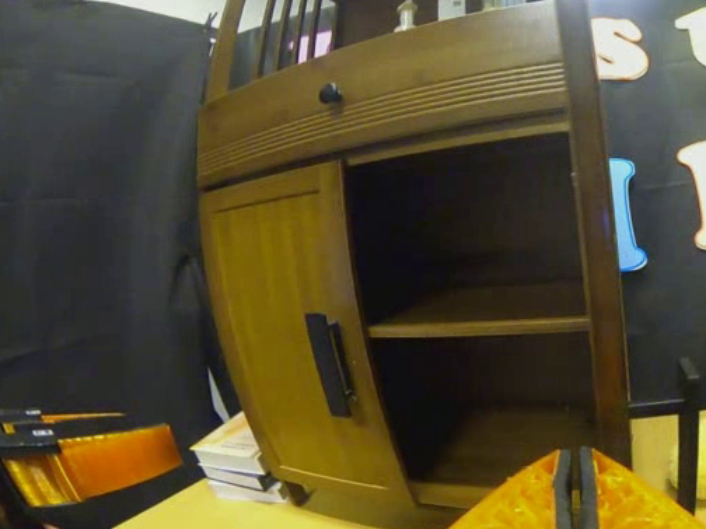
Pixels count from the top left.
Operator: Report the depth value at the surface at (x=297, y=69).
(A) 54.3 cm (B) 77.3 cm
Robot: (A) 54.3 cm
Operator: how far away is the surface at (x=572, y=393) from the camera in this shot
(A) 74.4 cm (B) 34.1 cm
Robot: (A) 74.4 cm
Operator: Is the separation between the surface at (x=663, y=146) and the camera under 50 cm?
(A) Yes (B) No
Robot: (B) No
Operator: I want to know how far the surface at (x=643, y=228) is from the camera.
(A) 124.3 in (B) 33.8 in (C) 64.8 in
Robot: (B) 33.8 in
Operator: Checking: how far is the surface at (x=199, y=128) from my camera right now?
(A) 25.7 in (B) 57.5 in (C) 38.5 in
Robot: (A) 25.7 in
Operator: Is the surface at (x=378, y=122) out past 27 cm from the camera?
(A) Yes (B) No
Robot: (A) Yes
